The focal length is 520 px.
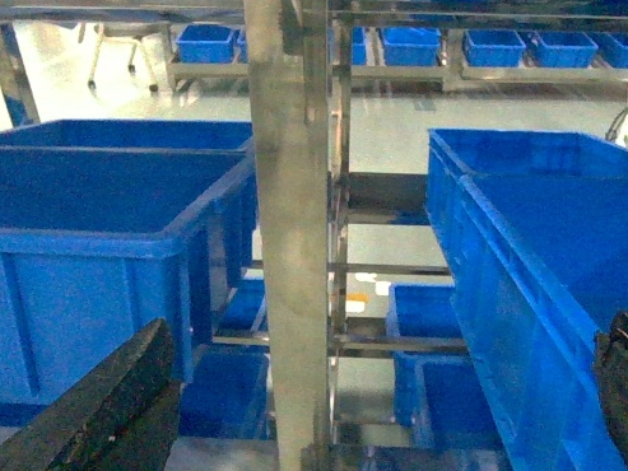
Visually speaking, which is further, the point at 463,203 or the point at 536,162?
the point at 536,162

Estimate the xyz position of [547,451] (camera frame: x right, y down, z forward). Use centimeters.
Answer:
(16.0, 14.8, 34.6)

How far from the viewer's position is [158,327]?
3.85 inches

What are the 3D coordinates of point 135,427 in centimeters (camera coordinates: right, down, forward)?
(-2.9, 3.1, 8.6)

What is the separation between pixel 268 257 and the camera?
29.4 cm

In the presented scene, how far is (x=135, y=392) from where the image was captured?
0.284ft

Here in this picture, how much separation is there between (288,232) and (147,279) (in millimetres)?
189

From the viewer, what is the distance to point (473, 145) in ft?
3.430

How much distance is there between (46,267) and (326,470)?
0.902 ft

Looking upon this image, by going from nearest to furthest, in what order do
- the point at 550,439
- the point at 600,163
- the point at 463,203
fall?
the point at 550,439, the point at 463,203, the point at 600,163

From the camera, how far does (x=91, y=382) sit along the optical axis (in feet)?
0.273

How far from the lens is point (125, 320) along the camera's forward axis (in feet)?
1.443

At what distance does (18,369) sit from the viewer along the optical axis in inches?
18.50

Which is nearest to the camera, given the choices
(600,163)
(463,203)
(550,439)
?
(550,439)

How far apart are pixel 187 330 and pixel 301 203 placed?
255 millimetres

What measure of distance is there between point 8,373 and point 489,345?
0.442 metres

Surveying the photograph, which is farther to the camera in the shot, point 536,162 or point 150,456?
point 536,162

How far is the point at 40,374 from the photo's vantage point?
0.473 metres

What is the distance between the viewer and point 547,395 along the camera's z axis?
34.7 cm

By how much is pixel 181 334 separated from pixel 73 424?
0.403m

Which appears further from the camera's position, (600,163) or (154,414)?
(600,163)

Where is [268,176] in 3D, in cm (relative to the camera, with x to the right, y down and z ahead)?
(-2.3, -3.1, 26.7)
